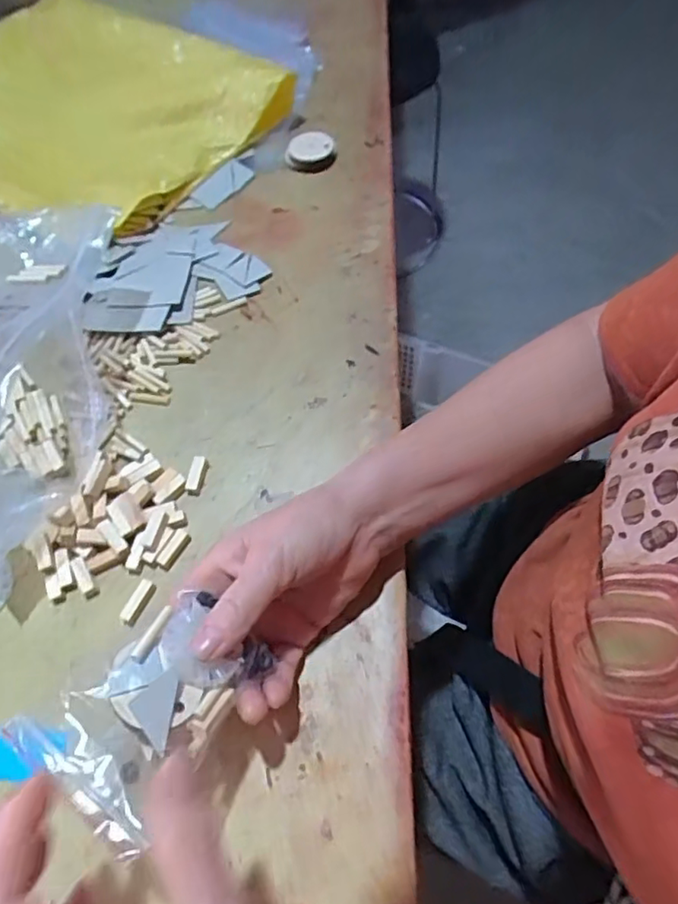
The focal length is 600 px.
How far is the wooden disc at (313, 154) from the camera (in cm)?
57.6
